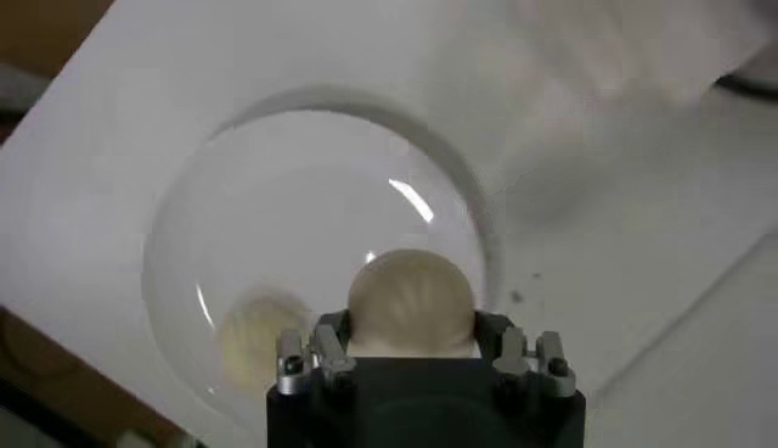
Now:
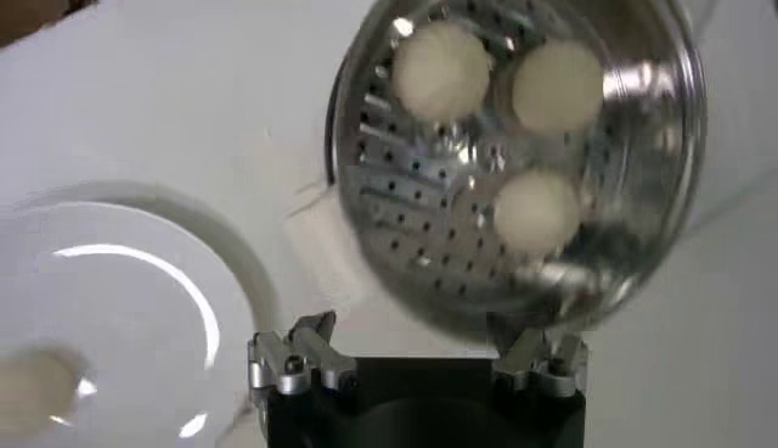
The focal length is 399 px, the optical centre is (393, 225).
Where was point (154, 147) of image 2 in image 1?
[309, 37]
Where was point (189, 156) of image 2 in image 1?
[347, 38]
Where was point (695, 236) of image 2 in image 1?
out of view
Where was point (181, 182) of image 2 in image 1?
[345, 72]
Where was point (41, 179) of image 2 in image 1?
[206, 102]
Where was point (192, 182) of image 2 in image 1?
[357, 70]
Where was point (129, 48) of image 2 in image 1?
out of view
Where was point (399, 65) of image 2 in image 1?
out of view
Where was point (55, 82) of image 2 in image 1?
out of view
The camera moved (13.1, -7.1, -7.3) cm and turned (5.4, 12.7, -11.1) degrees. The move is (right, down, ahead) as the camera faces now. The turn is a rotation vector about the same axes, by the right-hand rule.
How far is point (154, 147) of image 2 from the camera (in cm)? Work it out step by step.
In image 1: (309, 37)
Lens distortion: small
Corrected for the turn = (309, 37) rotated by (-5.4, -12.7, 11.1) degrees = (253, 50)
Parallax in x = 253 - 154 = 99 px
Pixels from centre = 253 - 393 = -140 px
Depth = (focal length * move right - pixels from centre * move ahead) / parallax = (399 * 13.1 - (-140) * (-7.3)) / 99 = (5226.9 - 1022) / 99 = 4204.9 / 99 = 42.5 cm
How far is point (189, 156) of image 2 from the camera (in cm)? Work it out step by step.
In image 1: (347, 38)
Lens distortion: small
Corrected for the turn = (347, 38) rotated by (-5.4, -12.7, 11.1) degrees = (292, 62)
Parallax in x = 292 - 189 = 103 px
Pixels from centre = 292 - 393 = -101 px
Depth = (focal length * move right - pixels from centre * move ahead) / parallax = (399 * 13.1 - (-101) * (-7.3)) / 103 = (5226.9 - 737.3) / 103 = 4489.6 / 103 = 43.6 cm
